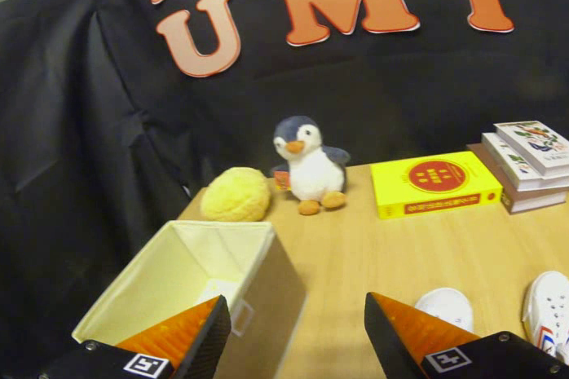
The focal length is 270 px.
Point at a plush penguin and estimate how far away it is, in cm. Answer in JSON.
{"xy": [310, 165], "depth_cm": 54.9}
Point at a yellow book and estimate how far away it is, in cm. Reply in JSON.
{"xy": [435, 184], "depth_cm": 48.5}
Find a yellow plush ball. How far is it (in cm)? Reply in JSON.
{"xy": [235, 195], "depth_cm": 55.7}
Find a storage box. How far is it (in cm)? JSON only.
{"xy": [195, 294], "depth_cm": 40.6}
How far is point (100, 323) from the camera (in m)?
0.24
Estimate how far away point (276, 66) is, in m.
0.69
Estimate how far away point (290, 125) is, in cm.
53.8
